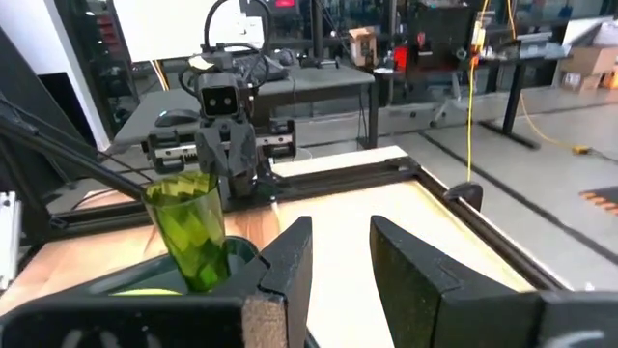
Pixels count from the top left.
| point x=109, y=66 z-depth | 3043 millimetres |
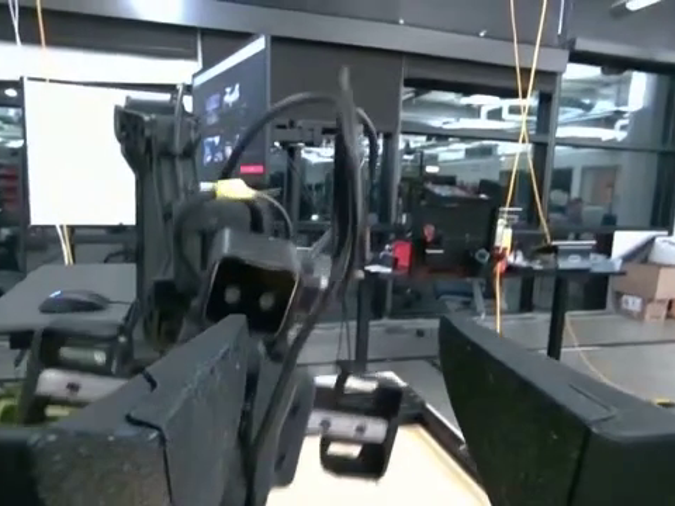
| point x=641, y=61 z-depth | 4358 millimetres |
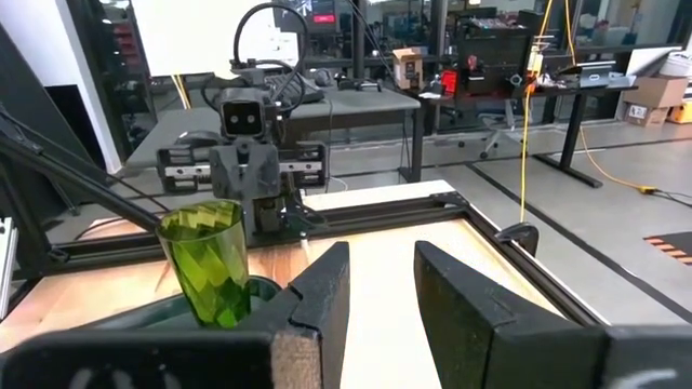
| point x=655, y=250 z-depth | 2010 millimetres |
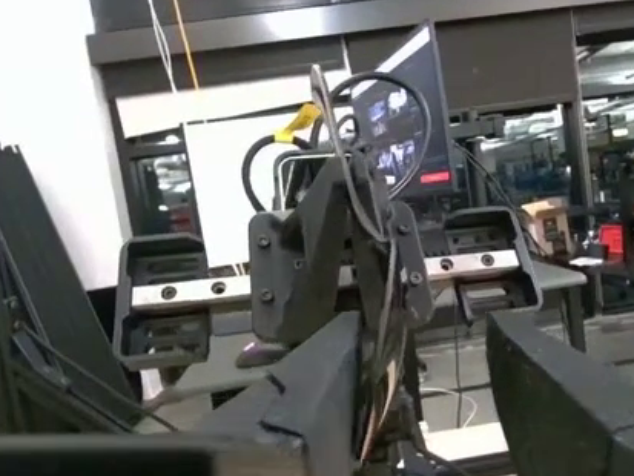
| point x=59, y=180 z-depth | 3295 millimetres |
